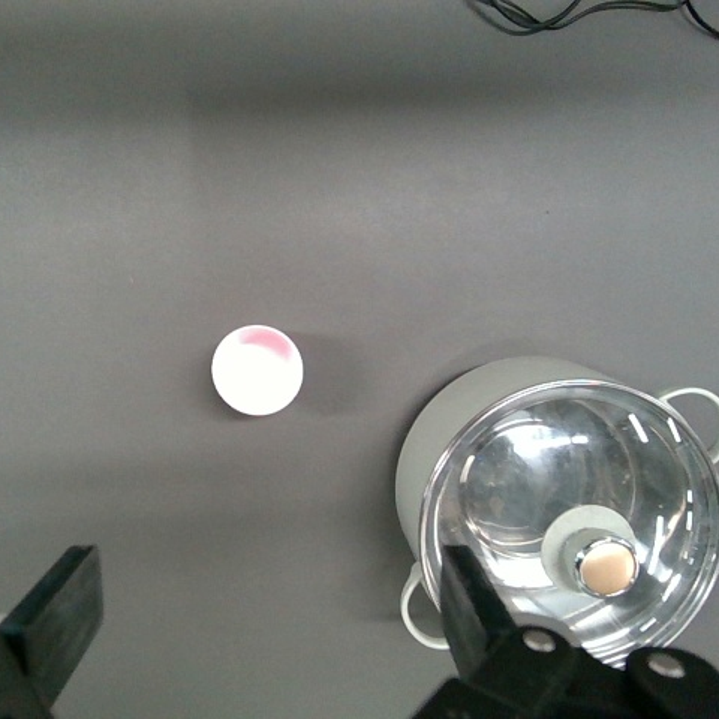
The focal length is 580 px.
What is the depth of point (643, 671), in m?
0.095
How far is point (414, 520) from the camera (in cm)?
48.9
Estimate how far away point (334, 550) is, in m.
0.596
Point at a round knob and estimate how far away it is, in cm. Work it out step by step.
Position in the image: (608, 568)
Edges: (578, 581), (633, 554)
Apparent size = √((633 − 578)² + (581 − 554)²) = 61 px
Physical size ≈ 4.2 cm
Depth = focal length × physical size / apparent size = 580 × 4.2 / 61 = 39.9 cm
